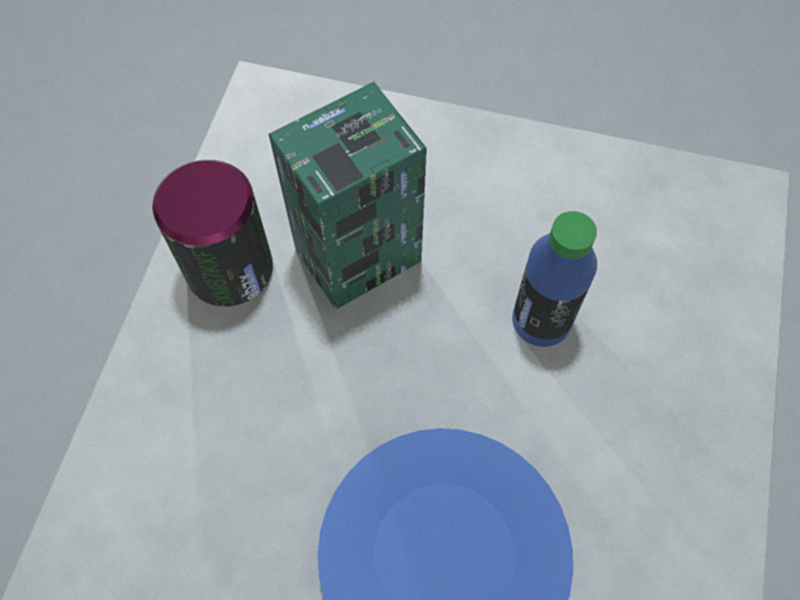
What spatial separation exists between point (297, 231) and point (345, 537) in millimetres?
236

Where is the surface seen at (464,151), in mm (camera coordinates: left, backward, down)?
(-59, -752, -135)

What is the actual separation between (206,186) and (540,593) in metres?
0.37

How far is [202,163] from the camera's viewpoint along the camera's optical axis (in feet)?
2.01

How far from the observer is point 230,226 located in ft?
1.94

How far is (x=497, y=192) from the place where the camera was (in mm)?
733

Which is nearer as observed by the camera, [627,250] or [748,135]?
[627,250]

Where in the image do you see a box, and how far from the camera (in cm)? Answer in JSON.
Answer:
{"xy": [353, 192], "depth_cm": 55.0}

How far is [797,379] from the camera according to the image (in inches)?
54.12

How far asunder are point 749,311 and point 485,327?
21.8 cm

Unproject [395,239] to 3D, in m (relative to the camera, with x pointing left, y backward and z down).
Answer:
(0.003, -0.641, -0.047)

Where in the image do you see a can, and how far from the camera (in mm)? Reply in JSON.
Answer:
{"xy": [214, 231], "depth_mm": 588}

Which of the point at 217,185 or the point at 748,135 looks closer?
the point at 217,185

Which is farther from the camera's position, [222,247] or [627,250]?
[627,250]

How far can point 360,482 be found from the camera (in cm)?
60.5

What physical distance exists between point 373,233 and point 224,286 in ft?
0.42

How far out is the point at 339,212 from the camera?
22.07 inches

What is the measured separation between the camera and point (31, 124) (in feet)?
5.27

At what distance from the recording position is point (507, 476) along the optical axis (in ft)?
2.00
